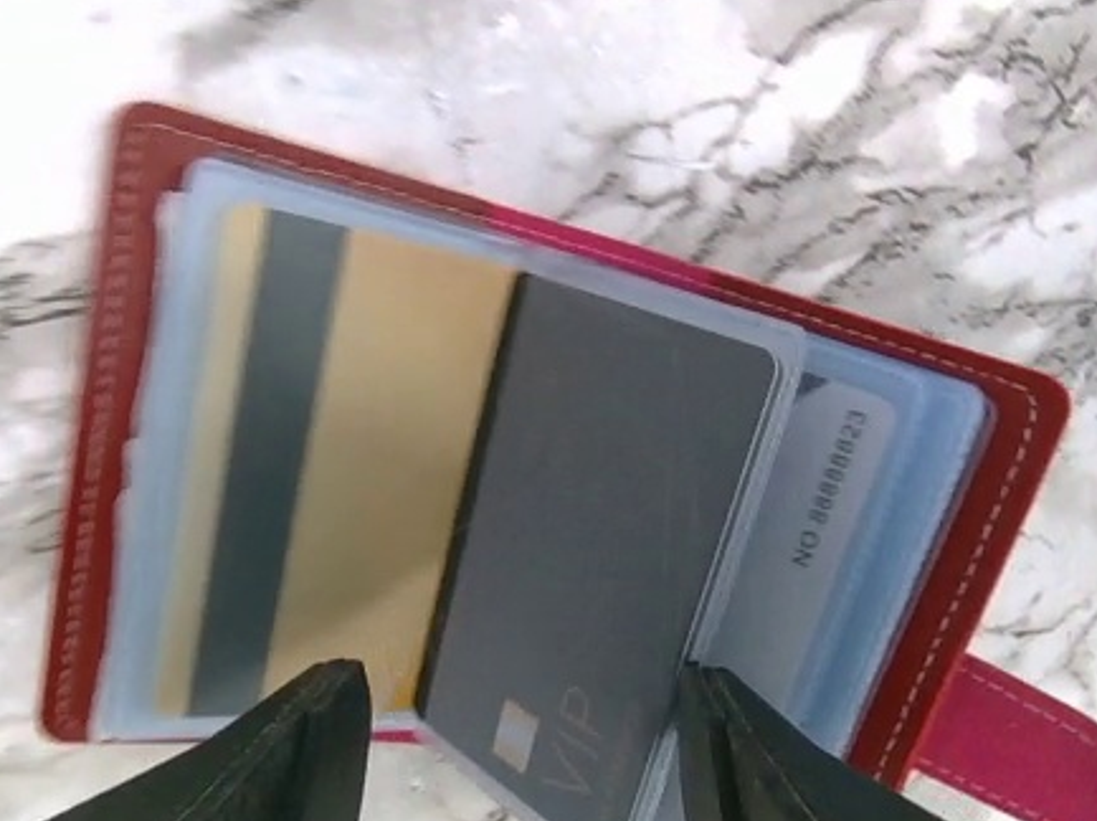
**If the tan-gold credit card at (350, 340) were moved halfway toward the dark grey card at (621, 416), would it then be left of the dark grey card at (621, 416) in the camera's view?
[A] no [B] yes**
B

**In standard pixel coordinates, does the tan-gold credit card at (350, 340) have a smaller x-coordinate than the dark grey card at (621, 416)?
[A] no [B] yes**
B

